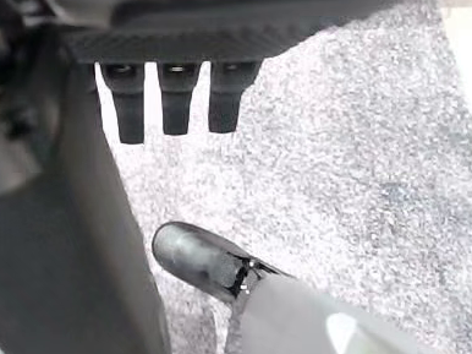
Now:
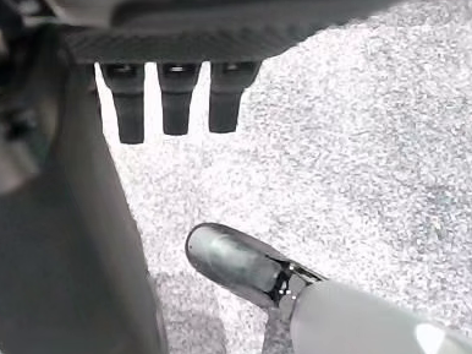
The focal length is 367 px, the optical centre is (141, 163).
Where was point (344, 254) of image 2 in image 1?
[303, 249]
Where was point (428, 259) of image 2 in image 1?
[382, 253]
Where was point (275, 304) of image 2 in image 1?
[235, 299]
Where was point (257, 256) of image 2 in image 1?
[219, 253]
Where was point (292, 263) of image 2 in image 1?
[253, 260]
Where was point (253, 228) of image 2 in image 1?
[217, 226]
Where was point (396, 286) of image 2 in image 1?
[352, 279]
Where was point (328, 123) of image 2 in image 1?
[288, 123]
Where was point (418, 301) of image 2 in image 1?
[373, 294]
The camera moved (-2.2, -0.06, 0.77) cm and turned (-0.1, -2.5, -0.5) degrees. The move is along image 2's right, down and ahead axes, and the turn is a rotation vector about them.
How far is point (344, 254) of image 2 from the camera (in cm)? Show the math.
Same point in image 1: (303, 249)
Lens distortion: small
Without the rotation = (303, 249) rotated by (0.1, 2.5, 0.5) degrees = (322, 252)
Parallax in x = 322 − 344 = -22 px
Pixels from centre = 322 − 141 = 181 px
Depth = (focal length × move right − pixels from centre × move ahead) ÷ parallax = (367 × (-2.2) − 181 × 0.77) ÷ (-22) = (-807.4 − 139.37) ÷ (-22) = -946.77 ÷ (-22) = 43.0 cm
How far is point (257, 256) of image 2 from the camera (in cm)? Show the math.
Same point in image 1: (219, 253)
Lens distortion: small
Without the rotation = (219, 253) rotated by (0.1, 2.5, 0.5) degrees = (235, 254)
Parallax in x = 235 − 257 = -22 px
Pixels from centre = 235 − 141 = 94 px
Depth = (focal length × move right − pixels from centre × move ahead) ÷ parallax = (367 × (-2.2) − 94 × 0.77) ÷ (-22) = (-807.4 − 72.38) ÷ (-22) = -879.78 ÷ (-22) = 40.0 cm
